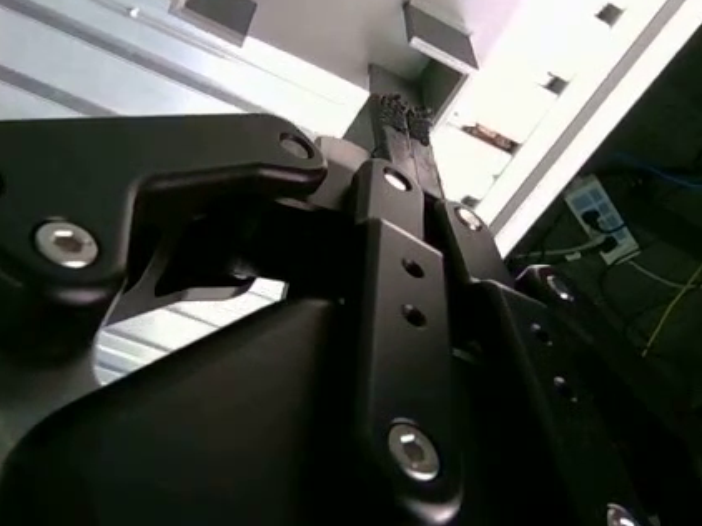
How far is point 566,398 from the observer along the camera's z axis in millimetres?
92

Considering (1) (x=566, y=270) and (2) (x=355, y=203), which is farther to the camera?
(1) (x=566, y=270)

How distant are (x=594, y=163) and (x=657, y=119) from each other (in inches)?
5.39

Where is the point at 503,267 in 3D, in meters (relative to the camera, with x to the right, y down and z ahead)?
(0.030, 0.001, 0.131)

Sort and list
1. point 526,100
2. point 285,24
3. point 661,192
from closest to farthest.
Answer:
point 285,24
point 526,100
point 661,192

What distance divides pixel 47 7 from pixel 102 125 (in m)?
0.258

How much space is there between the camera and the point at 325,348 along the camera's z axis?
8.9cm

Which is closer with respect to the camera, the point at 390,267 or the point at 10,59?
the point at 390,267

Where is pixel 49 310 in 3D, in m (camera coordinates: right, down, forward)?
(-0.032, 0.005, 0.069)

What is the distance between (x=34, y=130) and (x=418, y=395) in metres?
0.060

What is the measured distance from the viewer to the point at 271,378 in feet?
0.261

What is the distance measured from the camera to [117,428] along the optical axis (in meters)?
0.063

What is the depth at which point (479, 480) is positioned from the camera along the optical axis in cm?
8.3

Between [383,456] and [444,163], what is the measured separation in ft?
1.006

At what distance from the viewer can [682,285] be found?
1485mm

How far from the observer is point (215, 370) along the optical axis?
7.6 centimetres

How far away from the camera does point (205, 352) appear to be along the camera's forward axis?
0.078 meters

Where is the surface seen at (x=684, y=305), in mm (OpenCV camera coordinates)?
(765, 97, 1520)

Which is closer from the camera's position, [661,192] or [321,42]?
[321,42]

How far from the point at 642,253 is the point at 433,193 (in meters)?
1.436

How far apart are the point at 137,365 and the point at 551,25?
34.6 centimetres

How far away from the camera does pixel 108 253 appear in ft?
0.249

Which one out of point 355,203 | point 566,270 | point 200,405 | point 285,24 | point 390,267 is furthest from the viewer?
point 566,270
